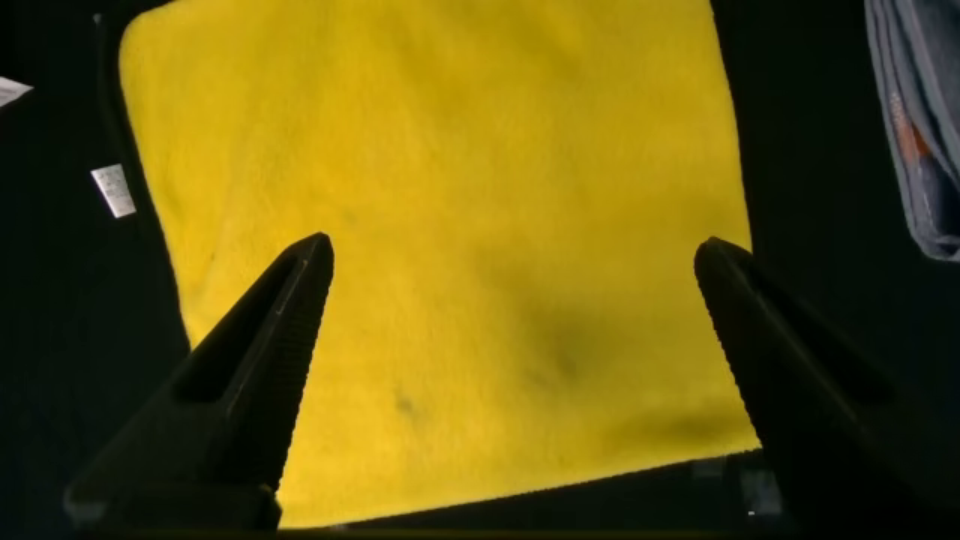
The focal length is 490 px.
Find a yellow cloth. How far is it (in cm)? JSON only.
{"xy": [491, 135], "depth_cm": 22.7}
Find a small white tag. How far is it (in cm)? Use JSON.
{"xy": [108, 177], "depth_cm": 24.0}
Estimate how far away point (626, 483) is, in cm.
25.6
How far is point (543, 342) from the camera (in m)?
0.241
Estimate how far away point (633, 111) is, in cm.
22.2
